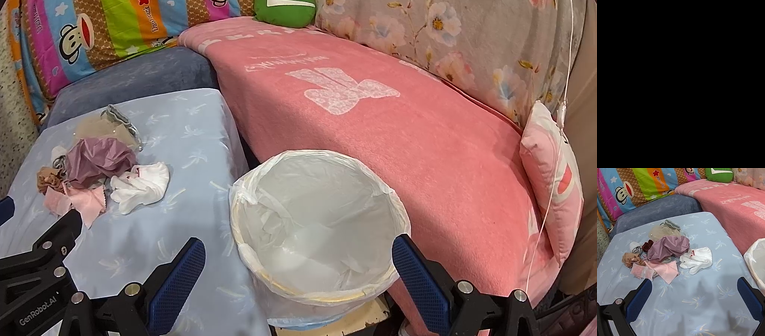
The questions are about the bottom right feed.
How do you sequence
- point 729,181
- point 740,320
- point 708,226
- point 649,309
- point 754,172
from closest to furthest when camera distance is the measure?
point 740,320, point 649,309, point 708,226, point 754,172, point 729,181

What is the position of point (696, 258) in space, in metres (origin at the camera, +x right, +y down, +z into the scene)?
(0.049, 0.020, 0.318)

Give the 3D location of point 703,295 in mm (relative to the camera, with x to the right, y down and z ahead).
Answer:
(56, 114, 251)

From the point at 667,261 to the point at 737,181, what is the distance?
1264 mm

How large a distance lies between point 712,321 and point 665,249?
0.23 meters

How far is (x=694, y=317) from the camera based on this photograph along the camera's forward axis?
8.48 inches

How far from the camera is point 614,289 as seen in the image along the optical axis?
12.60 inches

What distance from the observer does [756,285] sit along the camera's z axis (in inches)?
8.74

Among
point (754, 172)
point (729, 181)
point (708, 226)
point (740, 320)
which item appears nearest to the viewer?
point (740, 320)

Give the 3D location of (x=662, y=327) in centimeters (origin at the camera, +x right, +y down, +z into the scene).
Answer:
(-5.4, 18.9, 21.1)

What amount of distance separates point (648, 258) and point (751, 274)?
322mm

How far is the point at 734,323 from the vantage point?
17.7 centimetres

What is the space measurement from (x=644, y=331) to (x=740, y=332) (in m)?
0.24

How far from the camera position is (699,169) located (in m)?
0.95

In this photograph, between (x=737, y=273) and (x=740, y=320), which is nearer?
(x=740, y=320)

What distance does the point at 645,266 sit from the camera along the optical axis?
33.3cm

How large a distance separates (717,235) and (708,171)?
1.09 metres

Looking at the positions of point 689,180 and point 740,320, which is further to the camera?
point 689,180

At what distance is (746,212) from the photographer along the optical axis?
0.41m

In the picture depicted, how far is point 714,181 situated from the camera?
100.8cm

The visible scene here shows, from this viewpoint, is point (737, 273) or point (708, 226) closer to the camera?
point (737, 273)

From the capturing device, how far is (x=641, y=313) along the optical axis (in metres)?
0.24

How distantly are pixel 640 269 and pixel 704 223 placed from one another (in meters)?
0.35
